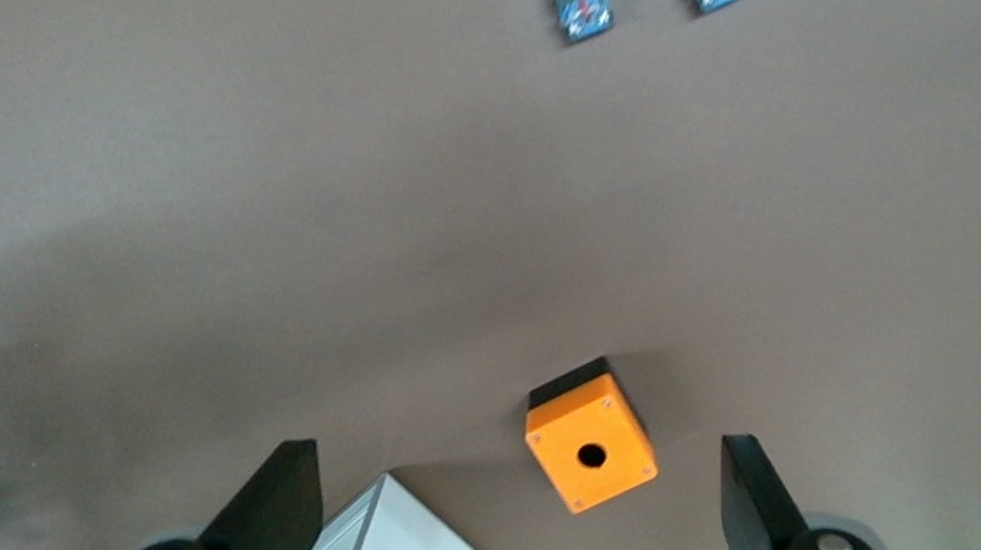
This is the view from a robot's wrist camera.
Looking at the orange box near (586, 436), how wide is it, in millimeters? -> 78 mm
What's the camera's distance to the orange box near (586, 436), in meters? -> 0.499 m
